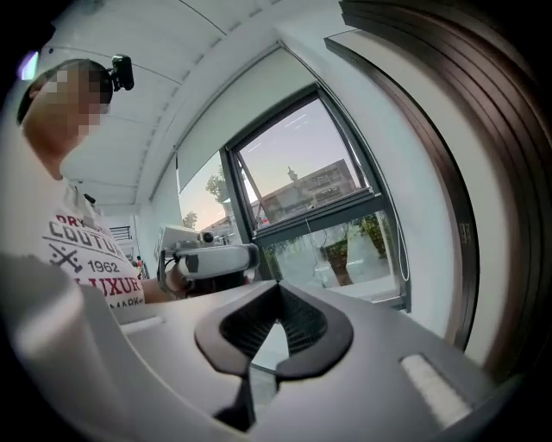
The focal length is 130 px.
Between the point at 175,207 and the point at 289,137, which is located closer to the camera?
the point at 289,137

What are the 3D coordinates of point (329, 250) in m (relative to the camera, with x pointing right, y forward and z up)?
(0.309, 0.762, -0.197)

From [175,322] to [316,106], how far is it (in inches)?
41.00

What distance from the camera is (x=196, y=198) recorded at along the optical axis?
1121 millimetres

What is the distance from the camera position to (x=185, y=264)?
0.122 metres

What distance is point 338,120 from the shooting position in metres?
0.587

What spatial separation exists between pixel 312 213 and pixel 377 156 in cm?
44.2

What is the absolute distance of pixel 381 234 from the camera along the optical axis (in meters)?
0.624

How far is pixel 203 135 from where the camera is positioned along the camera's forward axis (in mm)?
1027

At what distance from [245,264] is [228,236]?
91.9cm

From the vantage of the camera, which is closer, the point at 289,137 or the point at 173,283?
the point at 173,283

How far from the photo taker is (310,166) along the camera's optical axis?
0.746 m

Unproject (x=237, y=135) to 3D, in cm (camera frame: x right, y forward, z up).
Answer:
(-32.1, 86.3, 63.0)

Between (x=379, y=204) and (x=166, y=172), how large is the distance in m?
2.514

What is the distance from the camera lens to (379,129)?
0.461m

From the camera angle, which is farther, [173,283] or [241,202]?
[241,202]

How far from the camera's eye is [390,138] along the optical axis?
44.0 centimetres

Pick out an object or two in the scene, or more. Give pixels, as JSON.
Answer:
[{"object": "pale band", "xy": [232, 113]}, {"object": "thin cord", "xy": [402, 258]}]
